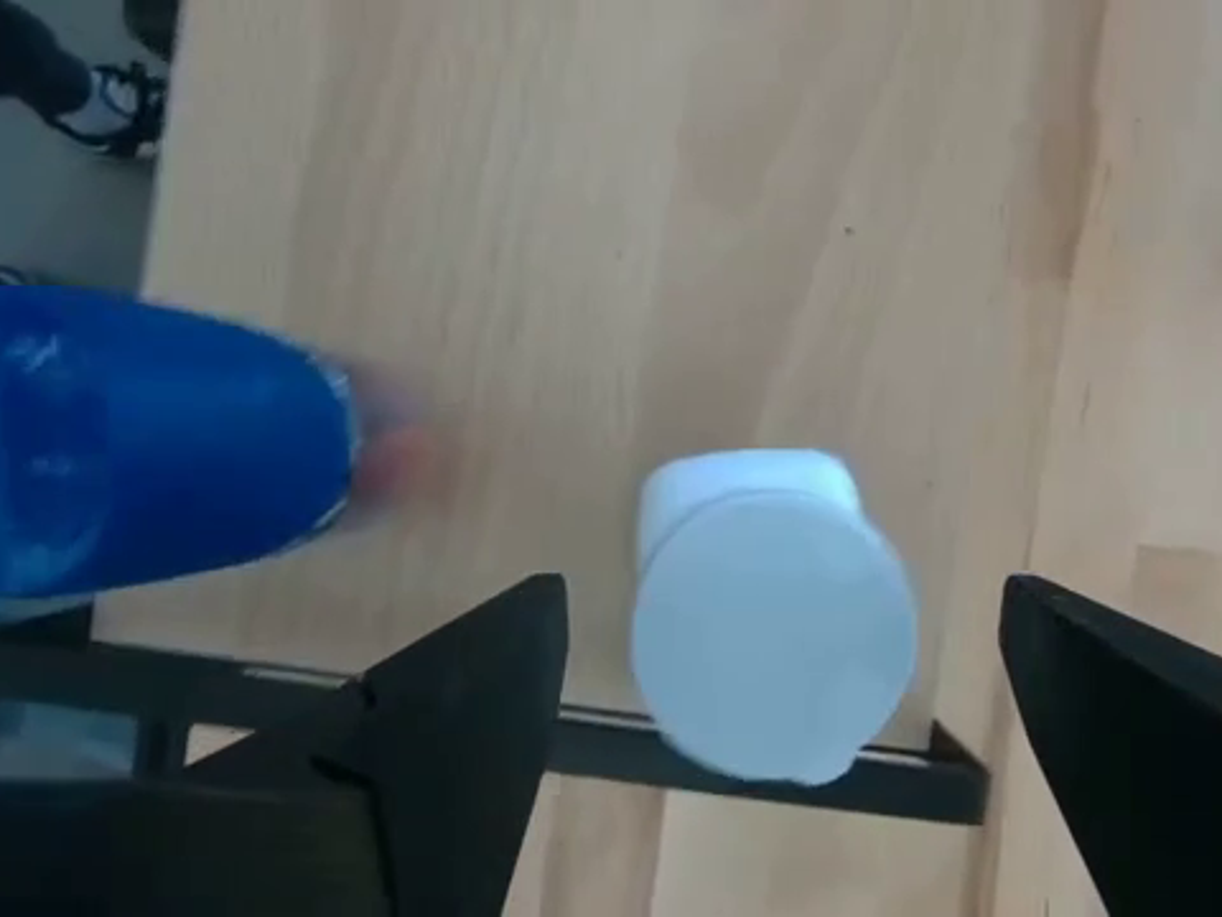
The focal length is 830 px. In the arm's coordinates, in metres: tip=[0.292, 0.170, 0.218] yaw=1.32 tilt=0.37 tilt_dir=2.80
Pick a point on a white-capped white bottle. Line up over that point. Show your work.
White-capped white bottle: pixel (770, 632)
Going straight down, the gripper lands at: (797, 604)
Error right in the picture ~ -0.003 m
Error up in the picture ~ -0.004 m
Picture right, in the arm's axes = (cos(yaw), sin(yaw)) = (cos(1.32), sin(1.32)) = (0.248, 0.969)
Picture up, in the arm's axes = (-sin(yaw), cos(yaw)) = (-0.969, 0.248)
Move = error right * picture right + error up * picture up = -0.003 * (0.248, 0.969) + (-0.004) * (-0.969, 0.248) = (0.003, -0.004) m
Goal = tip + move = (0.292, 0.170) + (0.003, -0.004) = (0.295, 0.166) m
Distance to move = sqrt(0.003**2 + (-0.004)**2) = 0.005 m
Lined up to begin with (within 0.02 m)? 0.005 < 0.02, so yes
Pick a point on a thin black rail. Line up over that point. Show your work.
Thin black rail: pixel (604, 747)
Going straight down, the gripper lands at: (797, 604)
Error right in the picture ~ -0.031 m
Error up in the picture ~ -0.036 m
Picture right, in the arm's axes = (cos(yaw), sin(yaw)) = (cos(1.32), sin(1.32)) = (0.248, 0.969)
Picture up, in the arm's axes = (-sin(yaw), cos(yaw)) = (-0.969, 0.248)
Move = error right * picture right + error up * picture up = -0.031 * (0.248, 0.969) + (-0.036) * (-0.969, 0.248) = (0.027, -0.039) m
Goal = tip + move = (0.292, 0.170) + (0.027, -0.039) = (0.319, 0.131) m
Distance to move = sqrt(0.027**2 + (-0.039)**2) = 0.047 m
Lined up to begin with (within 0.02 m)? 0.047 >= 0.02, so no
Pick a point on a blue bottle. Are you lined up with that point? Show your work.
Blue bottle: pixel (128, 472)
Going straight down, the gripper lands at: (797, 604)
Error right in the picture ~ -0.081 m
Error up in the picture ~ 0.017 m
Picture right, in the arm's axes = (cos(yaw), sin(yaw)) = (cos(1.32), sin(1.32)) = (0.248, 0.969)
Picture up, in the arm's axes = (-sin(yaw), cos(yaw)) = (-0.969, 0.248)
Move = error right * picture right + error up * picture up = -0.081 * (0.248, 0.969) + 0.017 * (-0.969, 0.248) = (-0.037, -0.074) m
Goal = tip + move = (0.292, 0.170) + (-0.037, -0.074) = (0.255, 0.096) m
Distance to move = sqrt((-0.037)**2 + (-0.074)**2) = 0.083 m
Lined up (within 0.02 m)? 0.083 >= 0.02, so no
